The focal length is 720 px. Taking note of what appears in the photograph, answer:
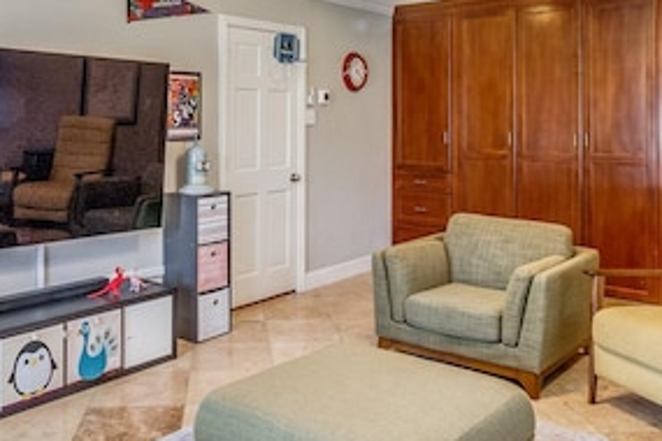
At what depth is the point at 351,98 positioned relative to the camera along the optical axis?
5988mm

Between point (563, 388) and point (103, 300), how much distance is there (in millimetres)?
2386

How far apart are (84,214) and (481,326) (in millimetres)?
2107

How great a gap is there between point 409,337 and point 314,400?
1629mm

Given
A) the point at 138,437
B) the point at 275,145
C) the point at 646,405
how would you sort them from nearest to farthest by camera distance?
1. the point at 138,437
2. the point at 646,405
3. the point at 275,145

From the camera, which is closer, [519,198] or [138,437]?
[138,437]

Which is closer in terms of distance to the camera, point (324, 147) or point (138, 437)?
point (138, 437)

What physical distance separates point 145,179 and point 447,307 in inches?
70.2

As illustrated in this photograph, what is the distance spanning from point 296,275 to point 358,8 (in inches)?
90.1

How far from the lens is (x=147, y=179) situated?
13.1ft

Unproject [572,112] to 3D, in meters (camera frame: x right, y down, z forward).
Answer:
(1.79, -0.83, 5.55)

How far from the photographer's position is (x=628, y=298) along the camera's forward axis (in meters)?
5.58

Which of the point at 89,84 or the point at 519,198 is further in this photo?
the point at 519,198

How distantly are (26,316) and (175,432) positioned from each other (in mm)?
929

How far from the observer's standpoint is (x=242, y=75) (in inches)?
192

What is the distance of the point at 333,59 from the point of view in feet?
18.8

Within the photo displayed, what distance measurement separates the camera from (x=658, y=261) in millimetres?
5360

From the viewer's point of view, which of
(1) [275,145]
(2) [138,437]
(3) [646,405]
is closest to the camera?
(2) [138,437]

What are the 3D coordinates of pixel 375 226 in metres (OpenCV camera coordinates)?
(0.36, 0.03, 6.44)

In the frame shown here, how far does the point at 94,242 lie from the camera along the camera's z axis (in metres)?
4.03

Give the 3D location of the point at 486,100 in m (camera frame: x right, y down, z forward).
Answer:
(1.24, -0.99, 5.91)

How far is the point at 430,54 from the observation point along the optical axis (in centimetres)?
617

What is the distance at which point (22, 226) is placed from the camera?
337 centimetres
